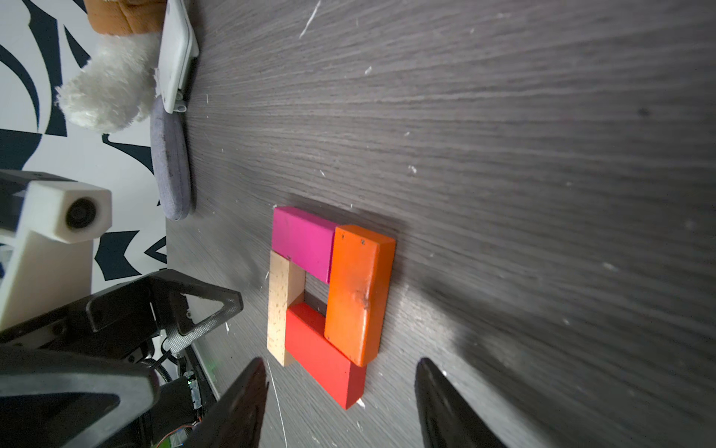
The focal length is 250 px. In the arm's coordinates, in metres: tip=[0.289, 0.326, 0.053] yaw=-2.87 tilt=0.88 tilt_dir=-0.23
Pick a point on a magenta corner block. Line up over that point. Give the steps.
Magenta corner block: pixel (302, 240)
Where the gripper would land: (403, 334)
Gap right in the image ≈ -0.060 m
Gap up in the image ≈ 0.038 m
Image right, in the arm's axes = (cos(yaw), sin(yaw)) = (cos(-2.87), sin(-2.87)) = (-0.963, -0.268)
Image up, in the arm's axes = (-sin(yaw), cos(yaw)) = (0.268, -0.963)
Move = gap right × image right + gap up × image up = -0.060 × (-0.963, -0.268) + 0.038 × (0.268, -0.963) = (0.068, -0.021) m
Goal = tip + move = (0.289, 0.326) + (0.068, -0.021) = (0.357, 0.305) m
Length of the move = √(0.068² + (-0.021)²) = 0.071 m
Lined up before the move (within 0.02 m)? 0.071 ≥ 0.02, so no
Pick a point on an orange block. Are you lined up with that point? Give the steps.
Orange block: pixel (364, 251)
Where the gripper would land: (403, 334)
Gap right in the image ≈ -0.012 m
Gap up in the image ≈ 0.038 m
Image right, in the arm's axes = (cos(yaw), sin(yaw)) = (cos(-2.87), sin(-2.87)) = (-0.963, -0.268)
Image up, in the arm's axes = (-sin(yaw), cos(yaw)) = (0.268, -0.963)
Move = gap right × image right + gap up × image up = -0.012 × (-0.963, -0.268) + 0.038 × (0.268, -0.963) = (0.022, -0.033) m
Goal = tip + move = (0.289, 0.326) + (0.022, -0.033) = (0.311, 0.293) m
Length of the move = √(0.022² + (-0.033)²) = 0.040 m
Lined up (within 0.02 m)? 0.040 ≥ 0.02, so no
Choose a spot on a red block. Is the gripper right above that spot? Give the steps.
Red block: pixel (332, 369)
Where the gripper would land: (403, 334)
Gap right in the image ≈ -0.035 m
Gap up in the image ≈ -0.026 m
Image right, in the arm's axes = (cos(yaw), sin(yaw)) = (cos(-2.87), sin(-2.87)) = (-0.963, -0.268)
Image up, in the arm's axes = (-sin(yaw), cos(yaw)) = (0.268, -0.963)
Move = gap right × image right + gap up × image up = -0.035 × (-0.963, -0.268) + (-0.026) × (0.268, -0.963) = (0.027, 0.034) m
Goal = tip + move = (0.289, 0.326) + (0.027, 0.034) = (0.316, 0.360) m
Length of the move = √(0.027² + 0.034²) = 0.043 m
Lined up (within 0.02 m)? 0.043 ≥ 0.02, so no
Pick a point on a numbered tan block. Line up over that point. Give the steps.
Numbered tan block: pixel (287, 276)
Where the gripper would land: (403, 334)
Gap right in the image ≈ -0.079 m
Gap up in the image ≈ 0.014 m
Image right, in the arm's axes = (cos(yaw), sin(yaw)) = (cos(-2.87), sin(-2.87)) = (-0.963, -0.268)
Image up, in the arm's axes = (-sin(yaw), cos(yaw)) = (0.268, -0.963)
Move = gap right × image right + gap up × image up = -0.079 × (-0.963, -0.268) + 0.014 × (0.268, -0.963) = (0.080, 0.008) m
Goal = tip + move = (0.289, 0.326) + (0.080, 0.008) = (0.369, 0.334) m
Length of the move = √(0.080² + 0.008²) = 0.080 m
Lined up before the move (within 0.02 m)? 0.080 ≥ 0.02, so no
